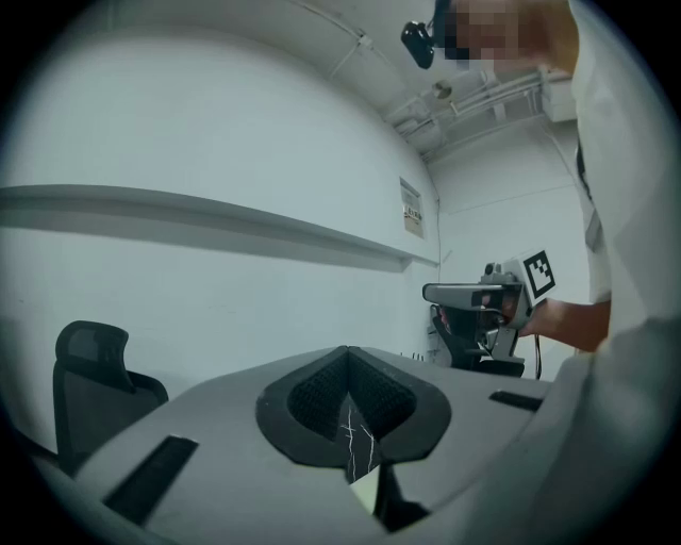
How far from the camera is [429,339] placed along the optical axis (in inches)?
62.86

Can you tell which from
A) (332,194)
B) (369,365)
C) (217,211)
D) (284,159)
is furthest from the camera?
(332,194)

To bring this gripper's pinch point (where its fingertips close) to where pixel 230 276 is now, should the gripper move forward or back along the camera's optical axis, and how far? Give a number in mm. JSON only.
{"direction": "forward", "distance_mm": 520}

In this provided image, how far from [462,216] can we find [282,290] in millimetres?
2131

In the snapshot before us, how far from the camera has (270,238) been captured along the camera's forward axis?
0.75 m

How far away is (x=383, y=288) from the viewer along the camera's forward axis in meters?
1.27

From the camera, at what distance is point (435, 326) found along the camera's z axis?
1.42m

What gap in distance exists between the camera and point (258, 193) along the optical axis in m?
0.59

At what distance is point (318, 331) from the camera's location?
880 mm

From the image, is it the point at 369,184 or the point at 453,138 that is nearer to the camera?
the point at 369,184

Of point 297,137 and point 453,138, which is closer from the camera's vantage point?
point 297,137

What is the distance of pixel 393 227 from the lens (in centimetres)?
118.0

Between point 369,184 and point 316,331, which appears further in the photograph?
point 369,184

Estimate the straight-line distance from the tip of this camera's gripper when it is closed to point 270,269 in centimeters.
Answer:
73.4

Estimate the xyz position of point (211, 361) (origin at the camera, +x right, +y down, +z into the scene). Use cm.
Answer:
(-58.3, 40.3, 53.5)

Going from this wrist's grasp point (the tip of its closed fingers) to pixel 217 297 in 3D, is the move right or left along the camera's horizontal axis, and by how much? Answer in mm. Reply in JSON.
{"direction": "left", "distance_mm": 552}

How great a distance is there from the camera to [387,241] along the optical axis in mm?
1113

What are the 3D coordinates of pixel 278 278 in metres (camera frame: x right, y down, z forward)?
(-0.321, 0.038, 0.766)

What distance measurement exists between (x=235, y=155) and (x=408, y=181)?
1.57 meters

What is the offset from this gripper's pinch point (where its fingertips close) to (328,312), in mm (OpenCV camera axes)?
(-94, 194, 820)

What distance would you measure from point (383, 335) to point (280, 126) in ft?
5.20

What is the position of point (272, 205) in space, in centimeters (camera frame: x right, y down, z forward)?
(-30.1, -28.0, 63.2)

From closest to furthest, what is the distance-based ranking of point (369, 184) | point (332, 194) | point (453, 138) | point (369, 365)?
point (369, 365)
point (332, 194)
point (369, 184)
point (453, 138)

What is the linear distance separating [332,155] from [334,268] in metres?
0.71

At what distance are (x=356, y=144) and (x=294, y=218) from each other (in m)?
0.86

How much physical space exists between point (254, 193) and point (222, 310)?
0.52 m

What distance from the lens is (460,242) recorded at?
5.434 ft
